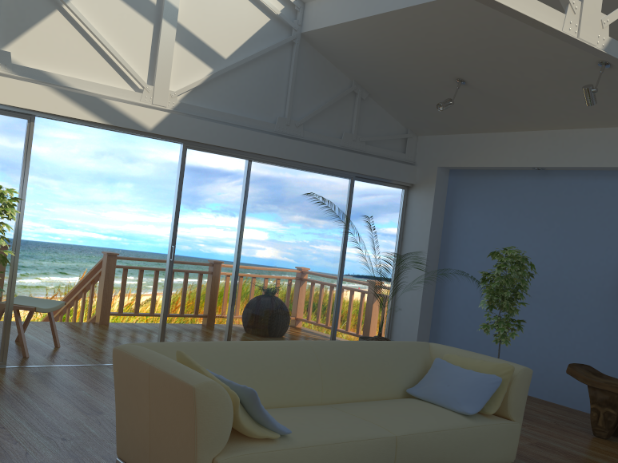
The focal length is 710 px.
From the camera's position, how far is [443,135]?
25.5ft

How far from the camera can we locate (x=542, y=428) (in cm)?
561

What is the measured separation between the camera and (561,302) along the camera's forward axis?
6.70m

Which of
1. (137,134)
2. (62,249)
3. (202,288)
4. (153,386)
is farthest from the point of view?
(62,249)

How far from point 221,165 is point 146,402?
3.52m

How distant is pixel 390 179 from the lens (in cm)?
778

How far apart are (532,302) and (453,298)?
980 mm

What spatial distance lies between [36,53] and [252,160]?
2127 millimetres

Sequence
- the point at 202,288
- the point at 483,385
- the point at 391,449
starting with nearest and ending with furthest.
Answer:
1. the point at 391,449
2. the point at 483,385
3. the point at 202,288

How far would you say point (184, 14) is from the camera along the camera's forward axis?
6.21 m

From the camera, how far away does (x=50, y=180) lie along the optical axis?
12.0m

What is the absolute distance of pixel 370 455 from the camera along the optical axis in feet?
11.6

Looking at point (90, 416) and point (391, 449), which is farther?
point (90, 416)

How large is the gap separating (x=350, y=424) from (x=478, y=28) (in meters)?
3.51

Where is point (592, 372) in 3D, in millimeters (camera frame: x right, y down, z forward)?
(2316, 1152, 5813)

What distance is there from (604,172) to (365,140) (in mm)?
2388

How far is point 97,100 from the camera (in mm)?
5689

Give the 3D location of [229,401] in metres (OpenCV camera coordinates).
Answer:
(-0.35, 0.74, 3.05)

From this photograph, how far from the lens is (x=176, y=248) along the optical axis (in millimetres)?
6302

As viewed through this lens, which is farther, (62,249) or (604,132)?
(62,249)

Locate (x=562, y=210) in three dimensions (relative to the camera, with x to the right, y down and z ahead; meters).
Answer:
(2.41, -0.20, 6.79)

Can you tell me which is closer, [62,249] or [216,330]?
[216,330]

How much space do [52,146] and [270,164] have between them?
6.53 m
